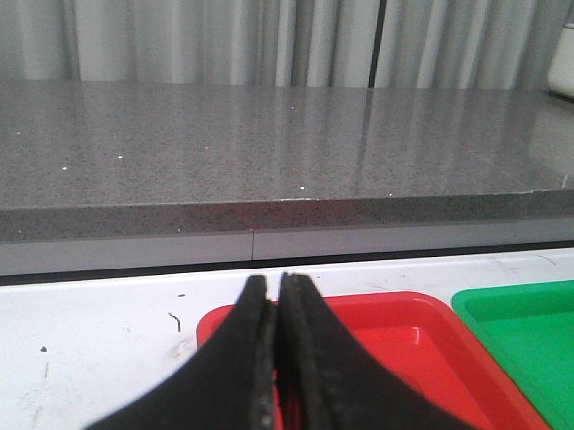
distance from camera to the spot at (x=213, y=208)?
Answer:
57.1 centimeters
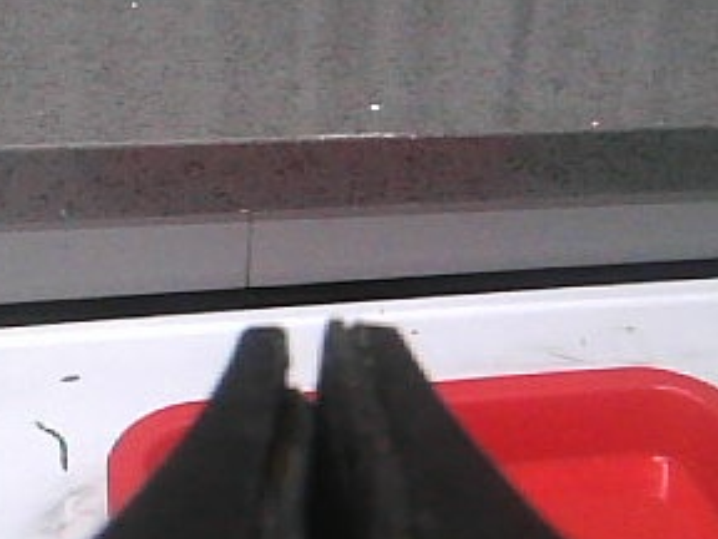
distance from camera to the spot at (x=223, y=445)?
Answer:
9.8 centimeters
